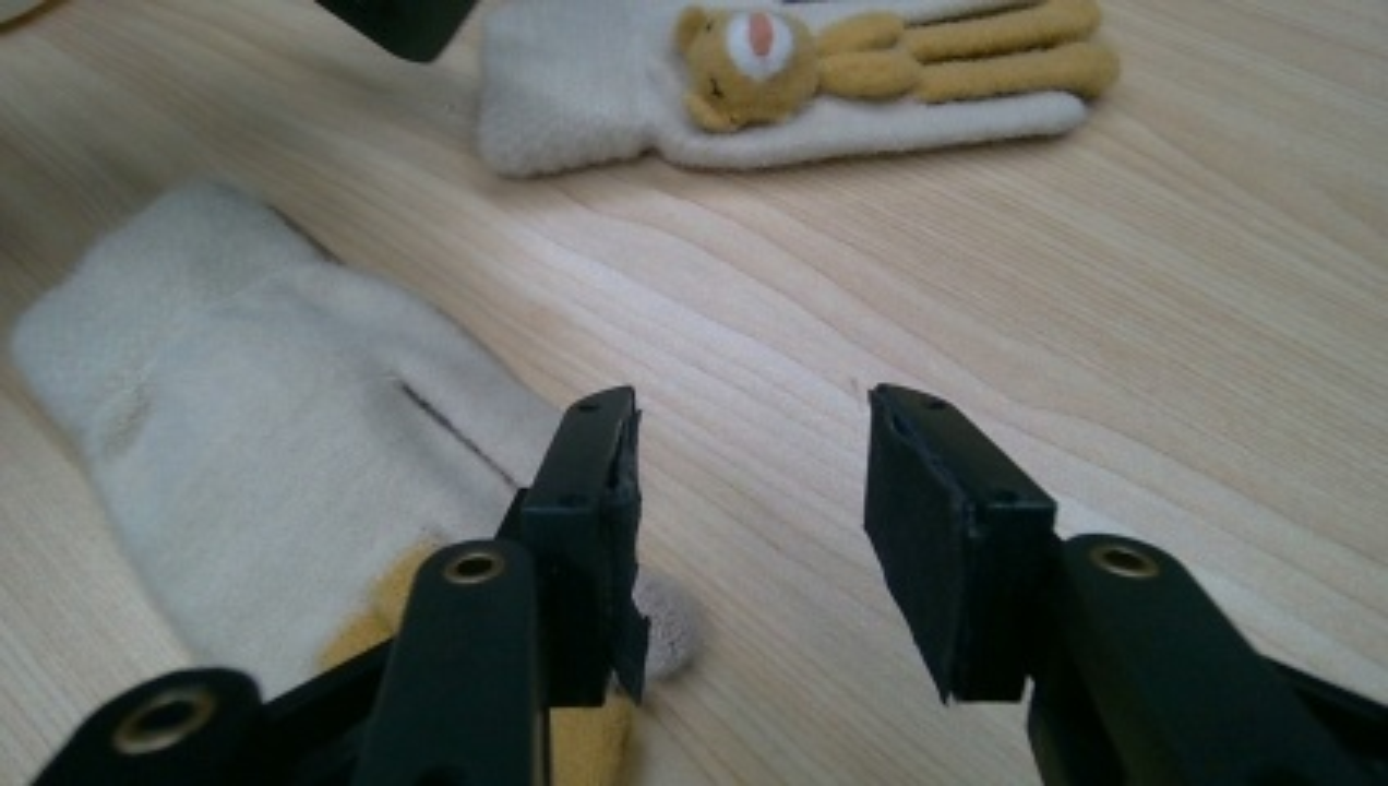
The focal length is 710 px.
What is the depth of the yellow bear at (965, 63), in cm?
22.0
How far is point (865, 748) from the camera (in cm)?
14.9
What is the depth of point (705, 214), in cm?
21.4
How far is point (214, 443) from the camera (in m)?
0.160
